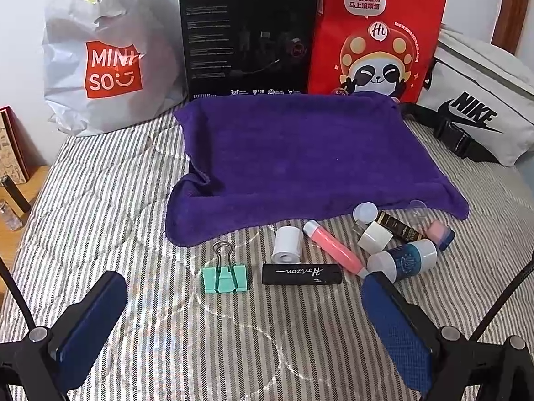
How wide should I open the fingers to get around the white roll at x=288, y=237? Reply in plain English.
2.7 cm, roughly.
In this picture, how far from the camera is the green binder clip? Reply in plain English.
Close to 25.8 cm.
What's the camera depth reading for the white roll at x=288, y=237? Reply in plain English.
The camera is 27.0 cm from the white roll at x=288, y=237.
Determine the length of the white roll at x=288, y=237. Reply in plain English.
around 3.8 cm
